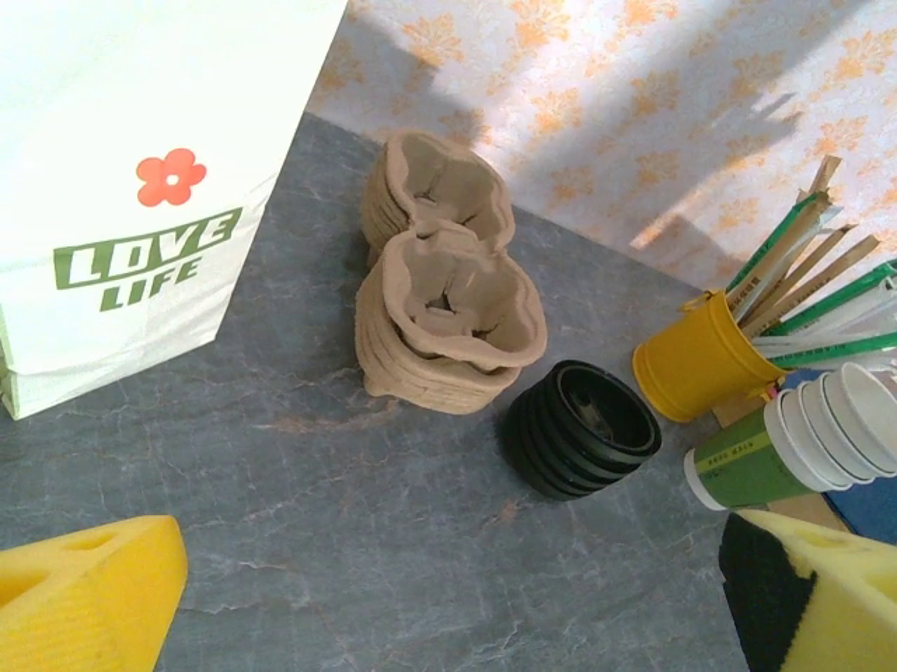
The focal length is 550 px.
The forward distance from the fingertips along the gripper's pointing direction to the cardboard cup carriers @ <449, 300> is 29.0 cm.
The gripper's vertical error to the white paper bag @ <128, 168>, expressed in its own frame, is 4.4 cm up.
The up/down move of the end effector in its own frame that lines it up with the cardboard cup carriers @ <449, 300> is 7.3 cm down.
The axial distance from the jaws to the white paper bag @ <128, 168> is 11.5 cm.
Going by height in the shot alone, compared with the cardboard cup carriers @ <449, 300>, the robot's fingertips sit lower.
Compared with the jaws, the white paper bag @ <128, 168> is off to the left.
